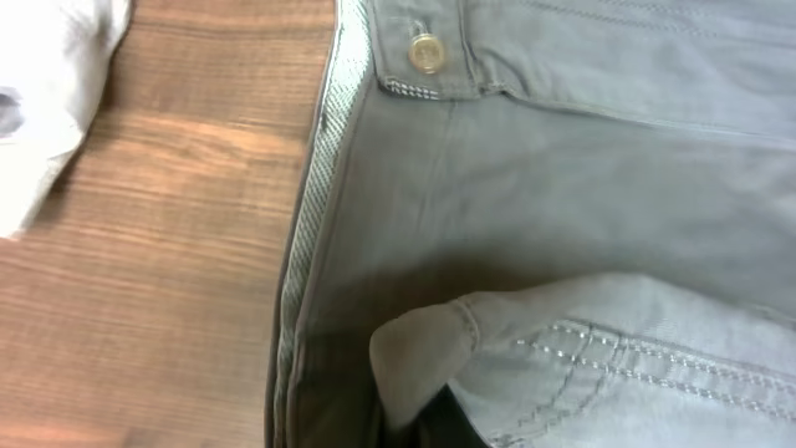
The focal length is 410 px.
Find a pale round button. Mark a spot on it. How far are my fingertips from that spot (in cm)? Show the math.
Where the fingertips would meet: at (395, 368), depth ≈ 9.5 cm
Pale round button: at (427, 50), depth ≈ 18.2 cm
Ahead = object depth - fingertip depth = 18.2 - 9.5 = 8.7 cm
Right of the fingertips ≈ 1.3 cm
Down from the fingertips ≈ -11.3 cm
Distance = sqrt(ahead^2 + right^2 + down^2) = sqrt(8.7^2 + 1.3^2 + (-11.3)^2) = 14.3 cm
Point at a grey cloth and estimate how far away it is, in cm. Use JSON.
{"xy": [578, 157], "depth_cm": 19.6}
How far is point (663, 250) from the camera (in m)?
0.198
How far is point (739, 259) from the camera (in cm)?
19.5
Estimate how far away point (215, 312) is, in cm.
19.2
